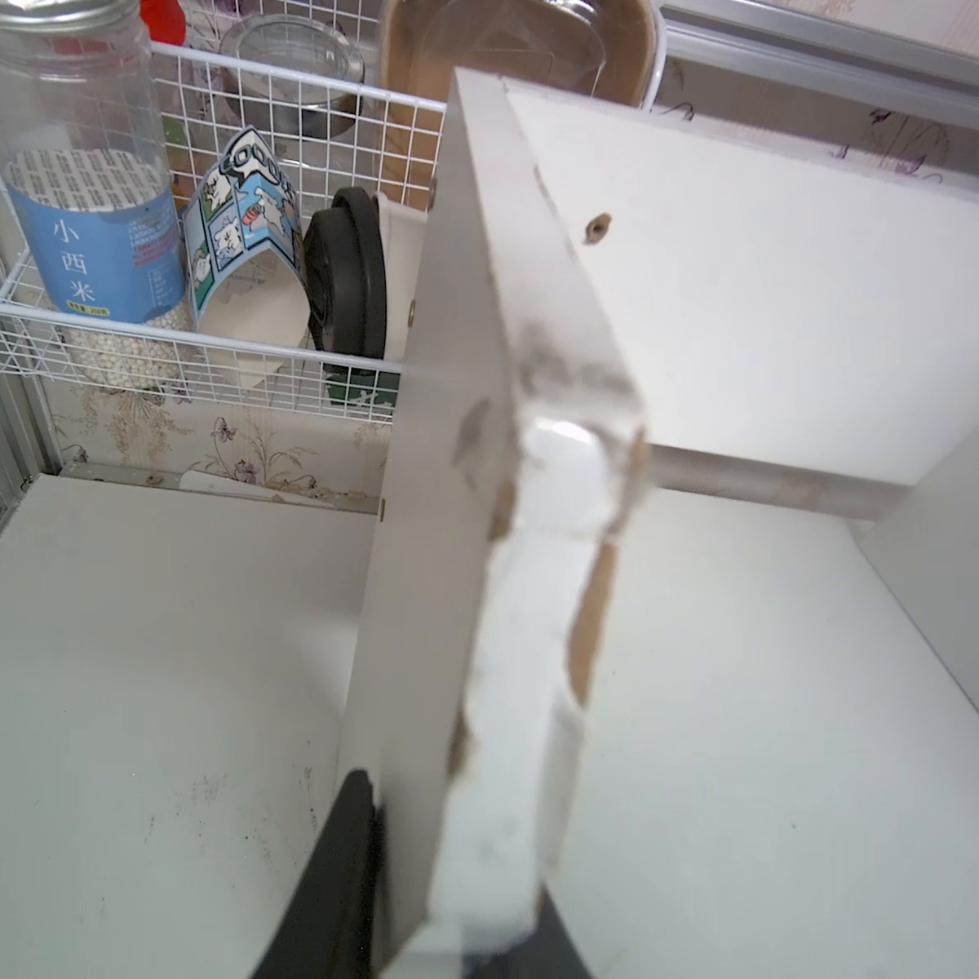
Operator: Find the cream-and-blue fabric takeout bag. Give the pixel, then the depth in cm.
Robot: This photo doesn't show any cream-and-blue fabric takeout bag.
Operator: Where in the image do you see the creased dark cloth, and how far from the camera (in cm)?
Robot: The camera can't see the creased dark cloth from here.
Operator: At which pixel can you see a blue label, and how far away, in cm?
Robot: (87, 211), 20.6 centimetres
